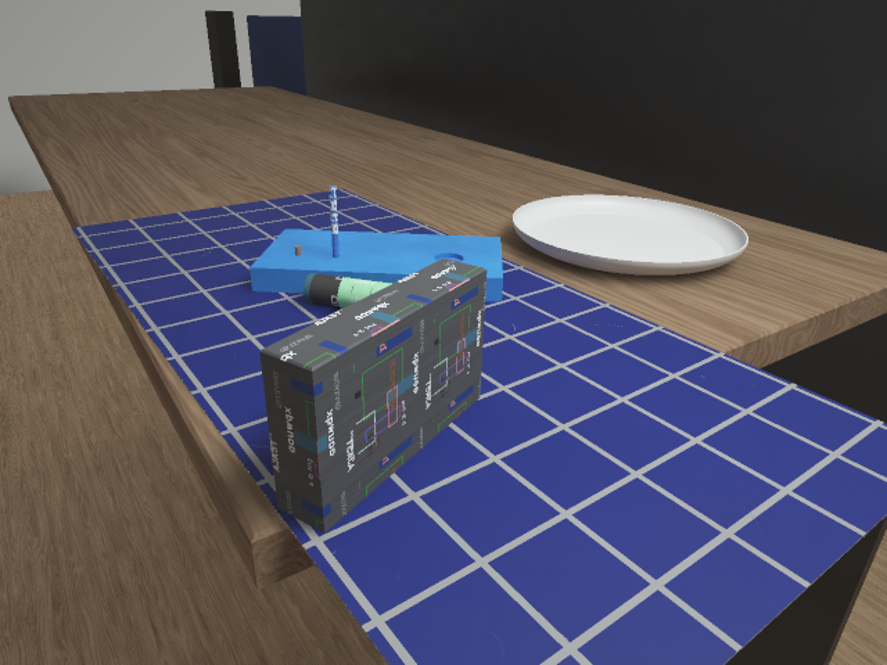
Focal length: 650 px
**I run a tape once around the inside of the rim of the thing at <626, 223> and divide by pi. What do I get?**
195 millimetres

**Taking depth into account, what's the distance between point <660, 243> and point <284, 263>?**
322 millimetres

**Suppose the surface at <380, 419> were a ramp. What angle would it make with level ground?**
90°

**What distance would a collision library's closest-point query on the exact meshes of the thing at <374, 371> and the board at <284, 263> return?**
117 millimetres

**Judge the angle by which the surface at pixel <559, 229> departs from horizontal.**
0°

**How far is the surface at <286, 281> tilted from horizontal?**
90°

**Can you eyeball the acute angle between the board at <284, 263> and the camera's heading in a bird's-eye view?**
87°

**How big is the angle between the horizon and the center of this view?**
26°

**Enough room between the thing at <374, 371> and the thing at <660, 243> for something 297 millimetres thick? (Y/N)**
N

